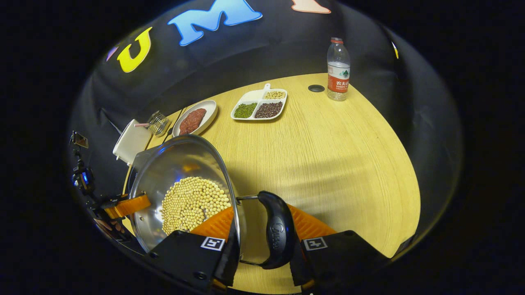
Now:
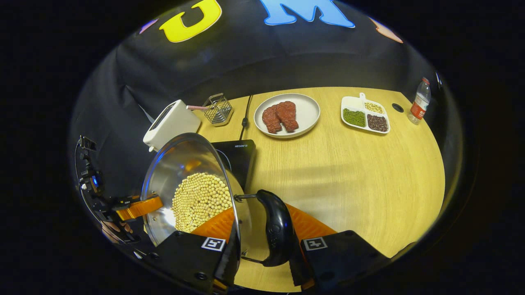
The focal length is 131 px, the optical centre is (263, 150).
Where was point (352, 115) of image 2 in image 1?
[244, 108]
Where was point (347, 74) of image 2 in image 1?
[260, 69]
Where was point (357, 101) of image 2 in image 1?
[258, 93]
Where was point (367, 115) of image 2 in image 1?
[261, 105]
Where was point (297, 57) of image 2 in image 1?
[210, 67]
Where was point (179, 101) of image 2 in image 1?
[133, 121]
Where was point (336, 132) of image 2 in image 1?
[224, 129]
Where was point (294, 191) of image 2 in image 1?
hidden
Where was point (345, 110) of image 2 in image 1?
[240, 106]
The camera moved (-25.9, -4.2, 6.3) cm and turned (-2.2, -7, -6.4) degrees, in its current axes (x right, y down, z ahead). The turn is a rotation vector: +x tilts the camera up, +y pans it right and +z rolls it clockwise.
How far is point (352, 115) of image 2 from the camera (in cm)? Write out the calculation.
Match in image 1: (244, 108)
Lens distortion: too large to triangulate
Depth ≈ 31.6 cm
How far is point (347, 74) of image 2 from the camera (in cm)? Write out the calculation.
Match in image 1: (260, 69)
Lens distortion: too large to triangulate
Depth ≈ 36.8 cm
